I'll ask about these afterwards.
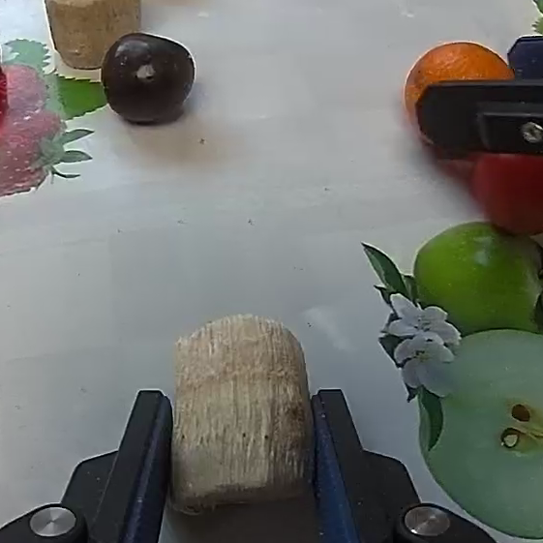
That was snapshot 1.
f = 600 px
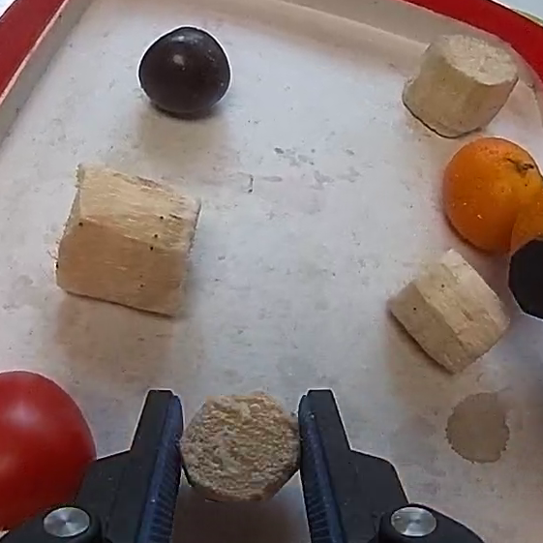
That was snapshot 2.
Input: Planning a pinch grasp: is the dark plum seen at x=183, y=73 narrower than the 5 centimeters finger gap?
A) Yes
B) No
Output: A) Yes
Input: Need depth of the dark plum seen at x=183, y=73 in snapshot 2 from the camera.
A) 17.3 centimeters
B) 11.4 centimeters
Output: A) 17.3 centimeters
